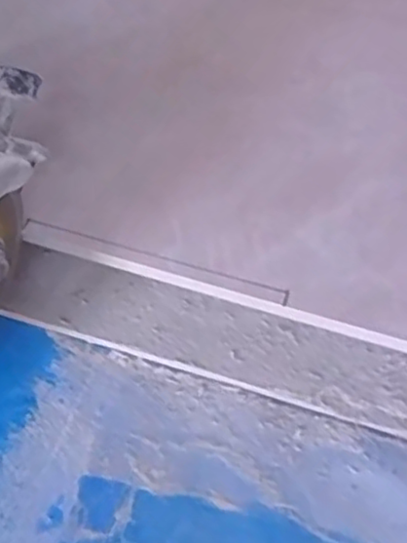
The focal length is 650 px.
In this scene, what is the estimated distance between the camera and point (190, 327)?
0.416 metres

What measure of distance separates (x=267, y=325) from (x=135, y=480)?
0.129 metres

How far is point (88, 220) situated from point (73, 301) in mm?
62

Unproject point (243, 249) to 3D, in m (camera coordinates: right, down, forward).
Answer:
(0.022, -0.014, 0.389)

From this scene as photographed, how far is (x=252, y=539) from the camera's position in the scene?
1.124 ft

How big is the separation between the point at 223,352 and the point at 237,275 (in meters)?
0.055

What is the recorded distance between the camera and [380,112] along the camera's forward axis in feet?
1.597

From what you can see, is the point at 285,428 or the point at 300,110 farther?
the point at 300,110

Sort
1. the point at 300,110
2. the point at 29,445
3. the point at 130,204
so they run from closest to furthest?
1. the point at 29,445
2. the point at 130,204
3. the point at 300,110

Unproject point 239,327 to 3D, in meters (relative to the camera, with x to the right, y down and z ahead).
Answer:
(0.020, 0.034, 0.420)

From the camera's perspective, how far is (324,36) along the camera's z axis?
0.546 metres

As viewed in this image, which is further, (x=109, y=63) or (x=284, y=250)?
(x=109, y=63)

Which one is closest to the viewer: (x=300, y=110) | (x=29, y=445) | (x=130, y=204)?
(x=29, y=445)

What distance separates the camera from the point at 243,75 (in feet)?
1.652

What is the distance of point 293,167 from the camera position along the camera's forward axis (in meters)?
0.443

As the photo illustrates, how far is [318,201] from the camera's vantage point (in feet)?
1.385

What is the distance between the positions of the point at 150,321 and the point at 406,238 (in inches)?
6.28

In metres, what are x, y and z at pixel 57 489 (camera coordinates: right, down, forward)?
(-0.079, 0.116, 0.344)

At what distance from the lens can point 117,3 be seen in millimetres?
561

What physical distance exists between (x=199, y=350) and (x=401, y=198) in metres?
0.158

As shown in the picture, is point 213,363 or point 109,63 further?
point 109,63

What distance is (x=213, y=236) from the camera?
0.392 meters

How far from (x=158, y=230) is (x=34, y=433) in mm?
138
